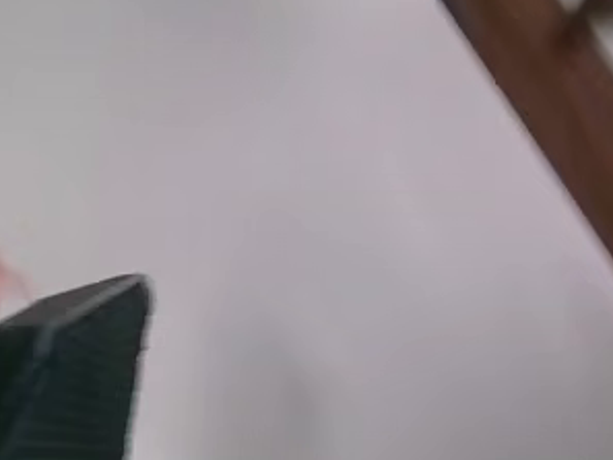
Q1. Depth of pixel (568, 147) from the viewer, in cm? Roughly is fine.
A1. 22

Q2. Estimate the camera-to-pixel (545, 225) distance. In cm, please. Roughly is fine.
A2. 22

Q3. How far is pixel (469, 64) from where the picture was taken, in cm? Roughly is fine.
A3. 25

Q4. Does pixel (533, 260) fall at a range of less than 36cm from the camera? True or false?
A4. True.

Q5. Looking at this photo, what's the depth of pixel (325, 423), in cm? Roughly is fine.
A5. 17

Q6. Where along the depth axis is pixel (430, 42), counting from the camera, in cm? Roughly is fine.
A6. 25

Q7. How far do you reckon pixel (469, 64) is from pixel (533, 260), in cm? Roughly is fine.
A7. 7

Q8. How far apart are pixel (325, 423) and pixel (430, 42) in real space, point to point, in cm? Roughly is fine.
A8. 13

